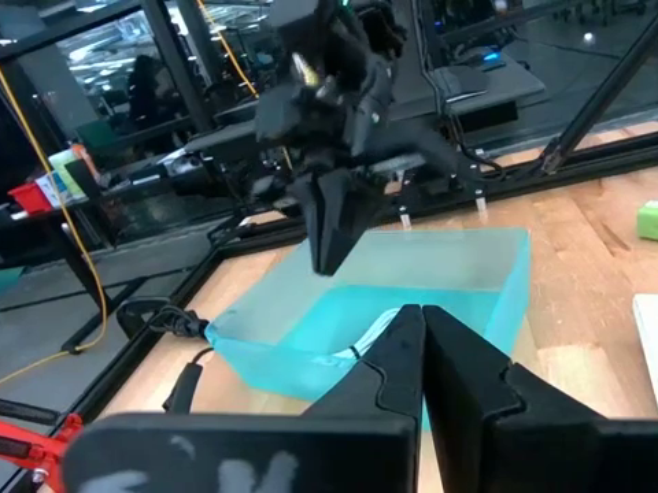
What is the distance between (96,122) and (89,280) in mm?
1485

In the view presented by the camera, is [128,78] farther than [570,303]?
Yes

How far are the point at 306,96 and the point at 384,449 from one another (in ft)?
1.024

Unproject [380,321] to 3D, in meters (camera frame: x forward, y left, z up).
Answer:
(0.405, -0.048, -0.069)

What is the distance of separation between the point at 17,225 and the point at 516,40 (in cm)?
308.4

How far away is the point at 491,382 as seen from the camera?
0.065 m

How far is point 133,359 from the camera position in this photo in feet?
1.723

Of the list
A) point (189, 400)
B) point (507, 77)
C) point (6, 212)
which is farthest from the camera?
point (6, 212)

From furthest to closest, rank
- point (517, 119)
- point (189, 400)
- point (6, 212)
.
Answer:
point (6, 212) > point (517, 119) > point (189, 400)

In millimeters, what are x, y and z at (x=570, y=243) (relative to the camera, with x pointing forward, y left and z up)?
(452, -260, 4)

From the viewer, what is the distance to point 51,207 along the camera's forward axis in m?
2.156

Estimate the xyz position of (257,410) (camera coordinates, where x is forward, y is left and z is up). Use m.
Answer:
(0.390, 0.061, -0.142)

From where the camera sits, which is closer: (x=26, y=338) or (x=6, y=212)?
(x=6, y=212)

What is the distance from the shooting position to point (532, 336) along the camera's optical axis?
0.353 m

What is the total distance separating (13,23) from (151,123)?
1163 millimetres

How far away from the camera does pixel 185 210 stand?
3652mm

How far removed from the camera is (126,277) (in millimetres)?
3317

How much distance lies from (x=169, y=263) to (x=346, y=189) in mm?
3174

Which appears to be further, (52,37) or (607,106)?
(52,37)

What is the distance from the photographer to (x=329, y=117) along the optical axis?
1.091ft

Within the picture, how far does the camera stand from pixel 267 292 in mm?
460

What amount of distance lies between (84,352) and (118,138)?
1.799 meters

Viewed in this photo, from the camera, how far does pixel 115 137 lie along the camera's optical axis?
3.563m
